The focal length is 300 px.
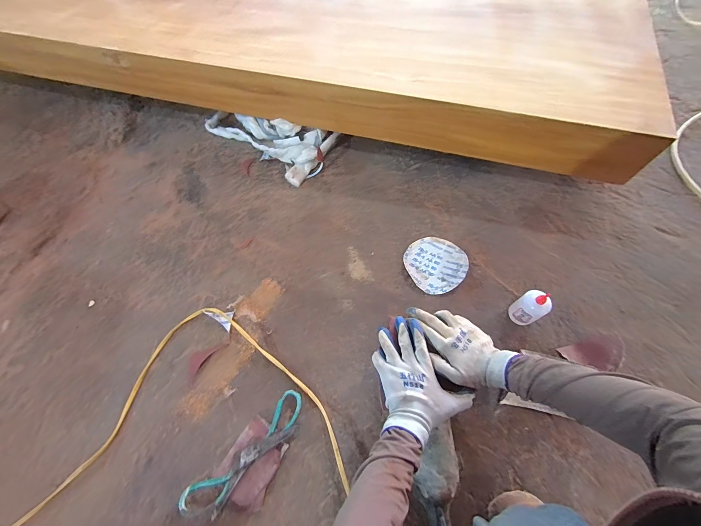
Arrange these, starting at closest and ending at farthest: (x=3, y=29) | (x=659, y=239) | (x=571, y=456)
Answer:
(x=571, y=456) < (x=659, y=239) < (x=3, y=29)

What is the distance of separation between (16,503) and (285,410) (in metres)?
0.53

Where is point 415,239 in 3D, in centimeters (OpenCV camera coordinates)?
(17.1, -6.2, 78.5)

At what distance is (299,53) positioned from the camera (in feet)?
2.61

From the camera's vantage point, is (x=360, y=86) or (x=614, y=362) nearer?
(x=614, y=362)

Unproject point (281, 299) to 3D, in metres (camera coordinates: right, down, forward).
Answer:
(-0.167, 0.090, 0.725)

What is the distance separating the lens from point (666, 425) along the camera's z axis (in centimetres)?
27.3

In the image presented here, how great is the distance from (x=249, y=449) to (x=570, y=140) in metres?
0.97

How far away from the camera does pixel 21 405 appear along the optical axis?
65.2 cm

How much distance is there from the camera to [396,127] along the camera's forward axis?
809mm

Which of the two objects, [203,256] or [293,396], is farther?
[203,256]

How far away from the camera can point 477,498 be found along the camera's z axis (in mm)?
532

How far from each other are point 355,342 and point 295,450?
0.24 metres

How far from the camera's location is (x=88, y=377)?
26.11 inches

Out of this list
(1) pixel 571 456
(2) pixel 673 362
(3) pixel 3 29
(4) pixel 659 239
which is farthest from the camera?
(3) pixel 3 29

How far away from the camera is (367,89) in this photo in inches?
29.06

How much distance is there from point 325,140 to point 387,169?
0.687ft

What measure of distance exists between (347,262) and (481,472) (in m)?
0.51

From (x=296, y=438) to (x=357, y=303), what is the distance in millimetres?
304

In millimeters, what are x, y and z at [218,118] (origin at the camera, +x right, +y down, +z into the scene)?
(-456, -499, 1027)

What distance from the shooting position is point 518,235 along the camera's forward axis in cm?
76.9

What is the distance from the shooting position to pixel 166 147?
1.00 metres

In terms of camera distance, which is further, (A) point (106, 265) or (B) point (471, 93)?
(A) point (106, 265)
